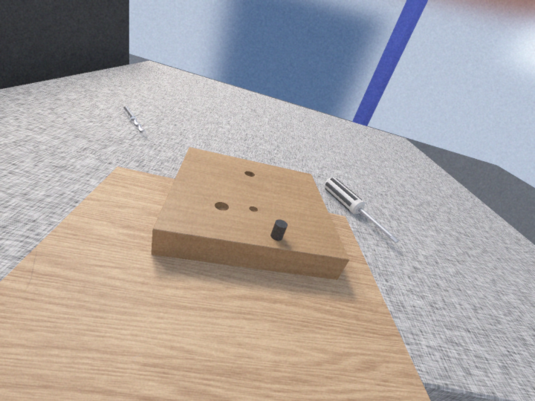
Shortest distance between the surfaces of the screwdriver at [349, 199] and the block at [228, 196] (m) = 0.038 m
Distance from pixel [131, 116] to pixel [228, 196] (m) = 0.292 m
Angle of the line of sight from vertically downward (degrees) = 59°
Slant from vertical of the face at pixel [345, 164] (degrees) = 90°
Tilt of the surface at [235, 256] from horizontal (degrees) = 90°
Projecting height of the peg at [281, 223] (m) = 0.017 m
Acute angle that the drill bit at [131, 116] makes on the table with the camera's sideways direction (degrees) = 53°
